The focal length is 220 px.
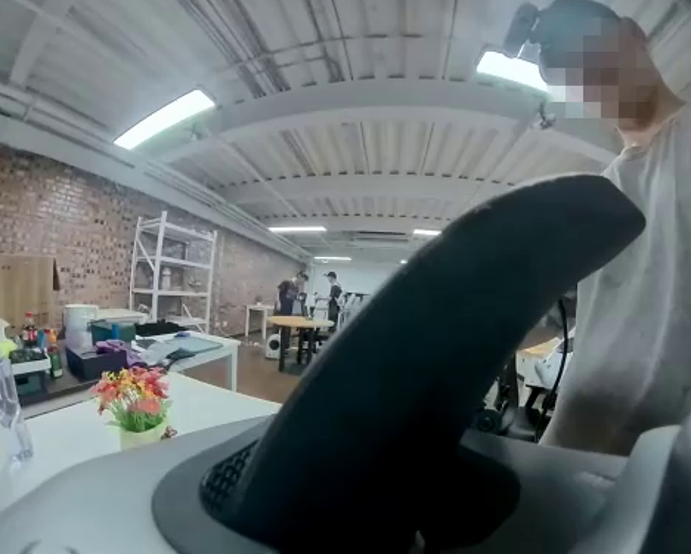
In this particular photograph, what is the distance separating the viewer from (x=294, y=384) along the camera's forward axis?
8.050 feet

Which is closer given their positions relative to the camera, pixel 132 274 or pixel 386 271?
pixel 132 274

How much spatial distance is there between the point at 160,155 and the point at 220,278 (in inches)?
101.69

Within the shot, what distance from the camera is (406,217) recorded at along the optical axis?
4.710 meters

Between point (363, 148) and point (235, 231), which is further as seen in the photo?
point (235, 231)

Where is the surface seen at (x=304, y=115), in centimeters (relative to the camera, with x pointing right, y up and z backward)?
(-33.2, 141.5, -176.0)

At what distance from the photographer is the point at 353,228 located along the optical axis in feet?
15.911

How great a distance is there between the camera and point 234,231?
4281mm

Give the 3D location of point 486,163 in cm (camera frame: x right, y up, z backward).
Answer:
(180.8, 151.5, -255.3)

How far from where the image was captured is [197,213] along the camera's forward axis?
3.372 metres

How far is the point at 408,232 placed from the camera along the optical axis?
4.667 m

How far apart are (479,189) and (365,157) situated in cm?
169.4

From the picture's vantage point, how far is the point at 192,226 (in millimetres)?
3384

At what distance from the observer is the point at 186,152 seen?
212.3cm

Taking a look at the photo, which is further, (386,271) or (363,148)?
(386,271)

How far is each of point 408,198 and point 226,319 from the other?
14.085 feet

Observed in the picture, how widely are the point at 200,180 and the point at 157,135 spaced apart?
4.805 ft
